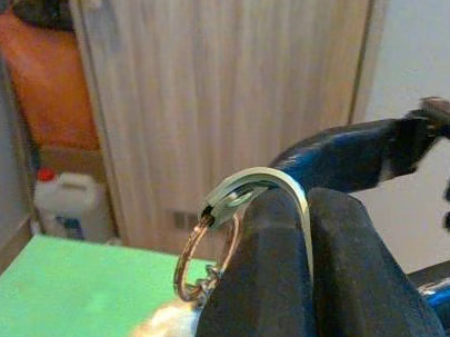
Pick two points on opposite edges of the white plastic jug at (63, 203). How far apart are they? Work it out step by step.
Physical size ≈ 17.3 cm
Opposite edges: (33, 199), (109, 211)
Apparent size = √((109 − 33)² + (211 − 199)²) = 77 px
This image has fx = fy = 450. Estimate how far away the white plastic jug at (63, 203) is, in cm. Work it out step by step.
Depth = focal length × physical size / apparent size = 450 × 17.3 / 77 = 101.1 cm
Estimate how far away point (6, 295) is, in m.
0.494
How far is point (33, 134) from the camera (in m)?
1.054
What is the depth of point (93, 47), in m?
0.825
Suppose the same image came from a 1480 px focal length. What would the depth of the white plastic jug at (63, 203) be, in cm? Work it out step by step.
Depth = focal length × physical size / apparent size = 1480 × 17.3 / 77 = 332.5 cm
